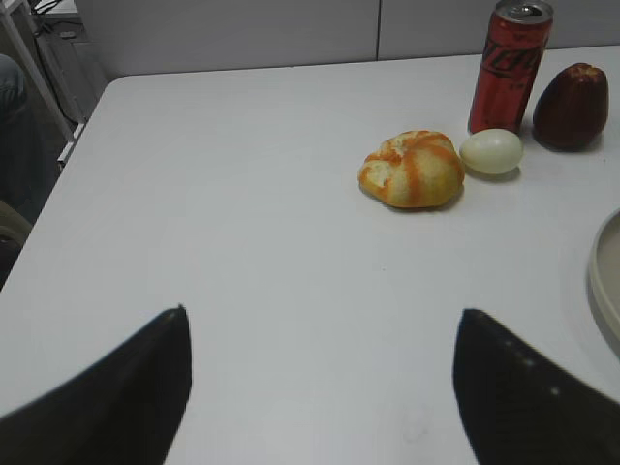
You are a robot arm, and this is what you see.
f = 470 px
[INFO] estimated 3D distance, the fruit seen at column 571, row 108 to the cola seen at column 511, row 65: 8.0 centimeters
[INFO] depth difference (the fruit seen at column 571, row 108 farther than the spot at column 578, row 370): 13.7 centimeters
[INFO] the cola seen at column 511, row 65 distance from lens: 47.9 centimeters
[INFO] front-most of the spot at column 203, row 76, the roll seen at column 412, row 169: the roll seen at column 412, row 169
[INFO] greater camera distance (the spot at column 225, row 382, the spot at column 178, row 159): the spot at column 178, row 159
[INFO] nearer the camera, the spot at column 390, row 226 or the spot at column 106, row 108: the spot at column 390, row 226
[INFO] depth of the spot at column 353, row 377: 36.2 centimeters
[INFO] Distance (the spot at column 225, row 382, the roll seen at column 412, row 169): 25.6 centimeters
